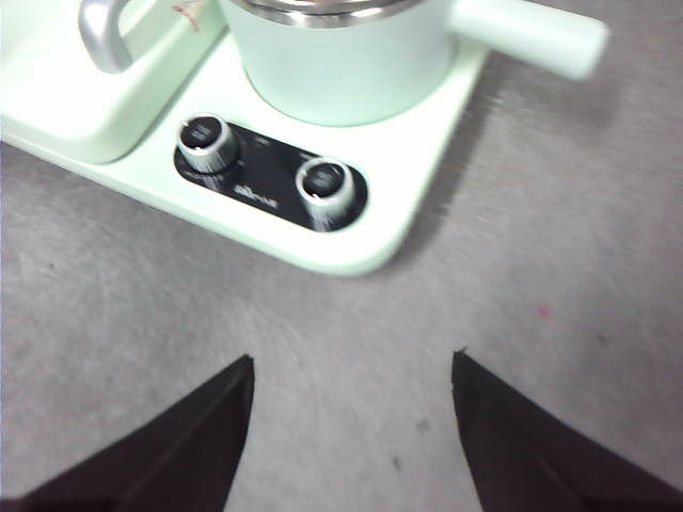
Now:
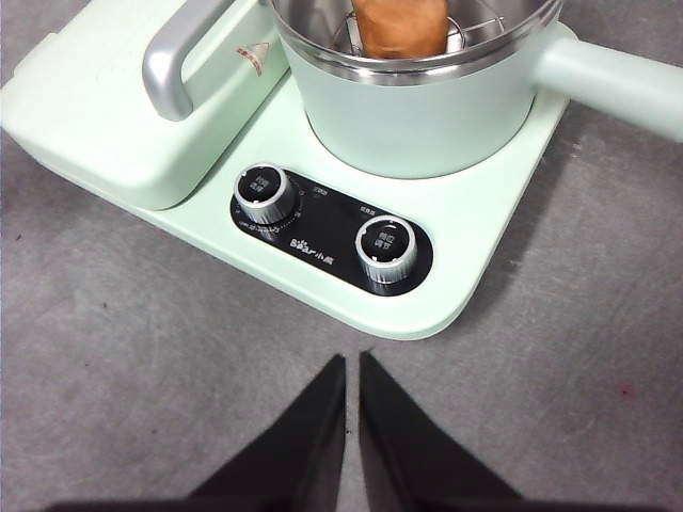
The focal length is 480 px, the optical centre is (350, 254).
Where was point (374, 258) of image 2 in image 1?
[315, 196]
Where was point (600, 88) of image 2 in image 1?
[508, 33]
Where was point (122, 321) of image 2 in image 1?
[69, 280]
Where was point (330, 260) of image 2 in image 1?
[274, 203]
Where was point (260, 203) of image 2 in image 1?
[203, 150]
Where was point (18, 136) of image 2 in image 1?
out of view
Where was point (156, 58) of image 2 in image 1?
[92, 9]
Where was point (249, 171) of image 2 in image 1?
[190, 121]
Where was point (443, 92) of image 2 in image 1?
[369, 36]
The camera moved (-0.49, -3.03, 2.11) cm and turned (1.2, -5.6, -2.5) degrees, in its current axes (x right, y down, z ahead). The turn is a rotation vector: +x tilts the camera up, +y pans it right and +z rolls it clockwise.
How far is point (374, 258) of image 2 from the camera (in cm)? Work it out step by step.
Same point in image 1: (315, 196)
Lens distortion: small
With the camera's turn undone = (315, 196) rotated by (-1.2, 5.6, 2.5) degrees = (364, 206)
Disparity in y = 206 - 258 = -52 px
Pixels from centre = 206 - 254 = -48 px
Depth = (focal length * move down - pixels from centre * move ahead) / disparity = (480 * (-3.03) - (-48) * 2.11) / (-52) = (-1454.4 - (-101.28)) / (-52) = -1353.12 / (-52) = 26.0 cm
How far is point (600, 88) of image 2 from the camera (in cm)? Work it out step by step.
Same point in image 1: (508, 33)
Lens distortion: small
With the camera's turn undone = (508, 33) rotated by (-1.2, 5.6, 2.5) degrees = (570, 45)
Disparity in y = 45 - 88 = -43 px
Pixels from centre = 45 - 254 = -209 px
Depth = (focal length * move down - pixels from centre * move ahead) / disparity = (480 * (-3.03) - (-209) * 2.11) / (-43) = (-1454.4 - (-440.99)) / (-43) = -1013.41 / (-43) = 23.6 cm
